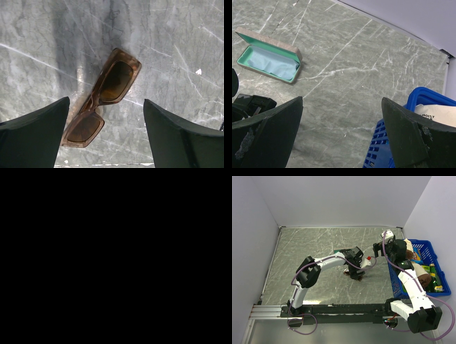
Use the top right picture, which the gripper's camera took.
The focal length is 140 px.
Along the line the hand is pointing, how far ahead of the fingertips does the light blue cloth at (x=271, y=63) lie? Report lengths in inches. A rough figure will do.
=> 8
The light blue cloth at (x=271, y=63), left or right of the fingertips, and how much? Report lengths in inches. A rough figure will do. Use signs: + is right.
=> -8
